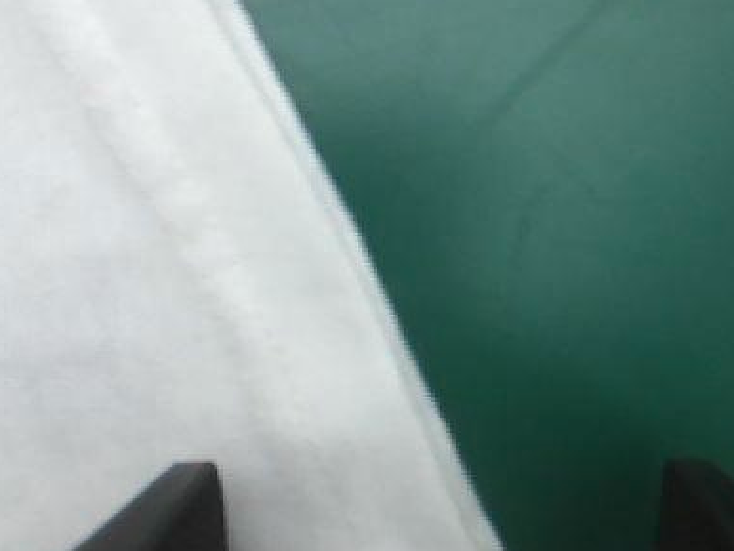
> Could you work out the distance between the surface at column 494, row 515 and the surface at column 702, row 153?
2.3 inches
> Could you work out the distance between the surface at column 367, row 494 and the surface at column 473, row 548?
0.7 inches
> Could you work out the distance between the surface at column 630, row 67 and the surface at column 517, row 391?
1.9 inches
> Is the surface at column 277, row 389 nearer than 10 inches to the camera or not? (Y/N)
Y
